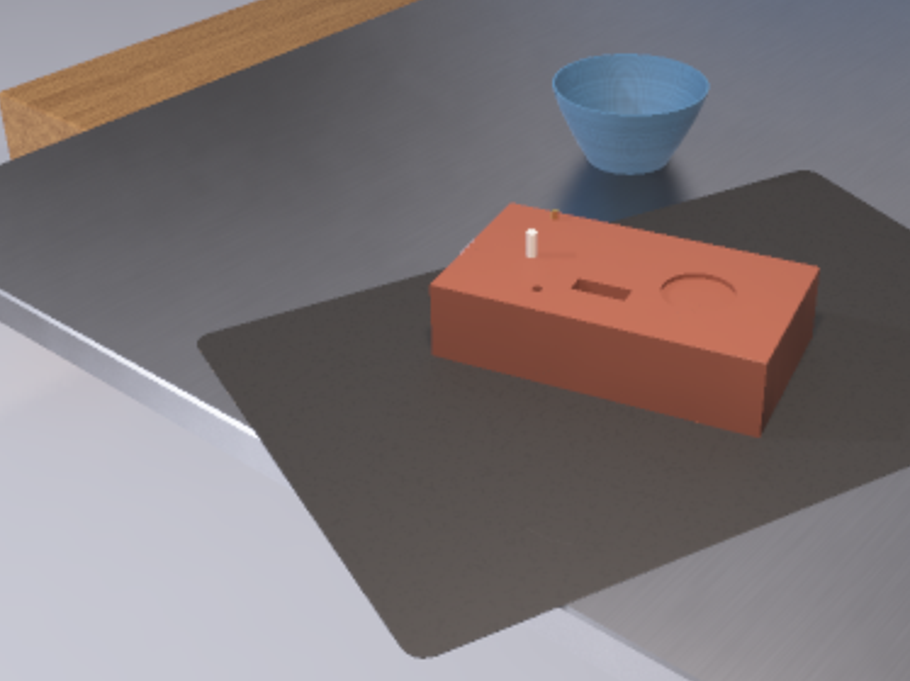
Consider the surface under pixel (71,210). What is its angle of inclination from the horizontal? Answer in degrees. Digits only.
0

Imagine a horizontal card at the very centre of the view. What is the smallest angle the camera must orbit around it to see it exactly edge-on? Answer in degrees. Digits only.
33

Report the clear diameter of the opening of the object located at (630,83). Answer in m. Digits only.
0.118

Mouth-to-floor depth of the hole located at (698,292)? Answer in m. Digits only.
0.004

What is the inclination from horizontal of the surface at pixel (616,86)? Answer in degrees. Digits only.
66

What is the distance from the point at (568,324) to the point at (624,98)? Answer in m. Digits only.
0.376

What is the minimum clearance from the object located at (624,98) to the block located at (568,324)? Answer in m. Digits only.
0.141

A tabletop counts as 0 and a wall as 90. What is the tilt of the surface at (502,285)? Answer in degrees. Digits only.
1

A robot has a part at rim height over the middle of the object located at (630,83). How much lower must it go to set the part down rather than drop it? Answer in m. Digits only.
0.057

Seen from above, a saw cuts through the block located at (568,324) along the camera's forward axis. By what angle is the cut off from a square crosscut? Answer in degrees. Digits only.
27

